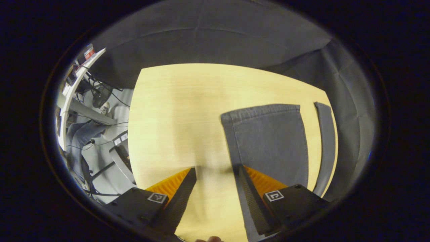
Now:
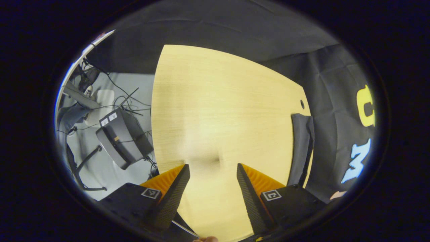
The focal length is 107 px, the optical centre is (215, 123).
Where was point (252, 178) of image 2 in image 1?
on the gripper
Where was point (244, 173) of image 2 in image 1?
on the gripper
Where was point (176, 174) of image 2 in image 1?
on the gripper
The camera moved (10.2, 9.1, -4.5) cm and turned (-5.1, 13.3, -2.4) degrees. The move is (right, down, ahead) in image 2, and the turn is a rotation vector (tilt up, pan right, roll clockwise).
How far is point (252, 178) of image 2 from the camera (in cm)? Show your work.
In image 1: it moves with the camera, so can't triangulate
Depth by eye ≈ 9.8 cm
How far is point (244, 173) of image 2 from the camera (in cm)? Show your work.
In image 1: it moves with the camera, so can't triangulate
Depth by eye ≈ 11.0 cm
